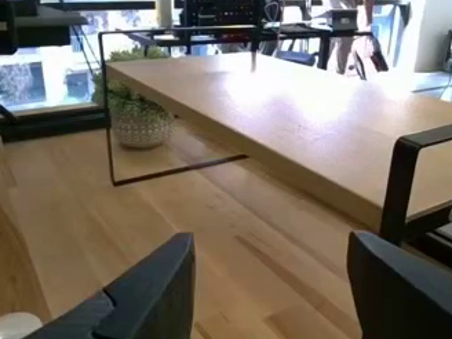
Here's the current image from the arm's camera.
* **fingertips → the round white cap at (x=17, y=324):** 0.201 metres
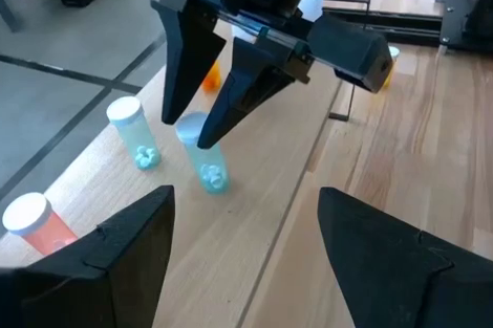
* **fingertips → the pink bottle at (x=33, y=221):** 0.147 metres
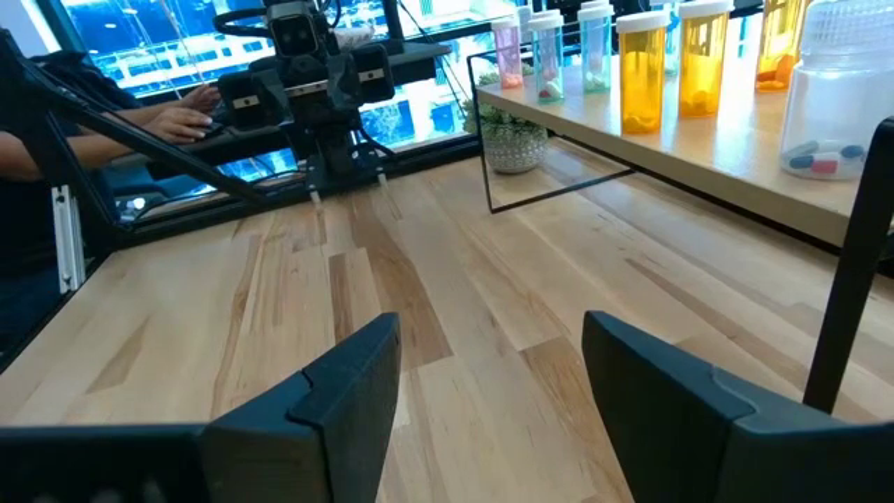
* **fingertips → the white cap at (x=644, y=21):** 0.201 metres
